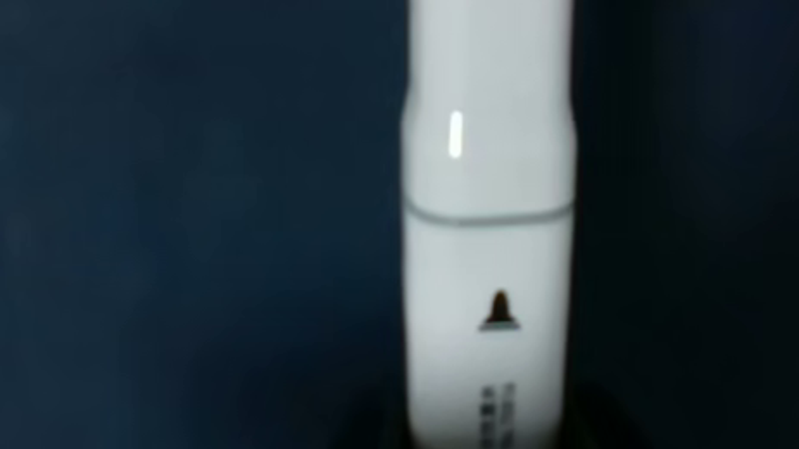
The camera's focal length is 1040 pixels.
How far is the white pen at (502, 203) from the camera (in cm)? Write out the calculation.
Actual size: about 1.5 cm
Edge pixels: (404, 203), (573, 204)
Apparent size = sqrt((573 - 404)^2 + (204 - 203)^2) = 169 px
Depth = focal length * actual size / apparent size = 1040 * 1.5 / 169 = 9.2 cm
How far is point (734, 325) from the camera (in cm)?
16.8
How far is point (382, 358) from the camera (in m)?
0.169
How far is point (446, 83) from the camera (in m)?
0.090
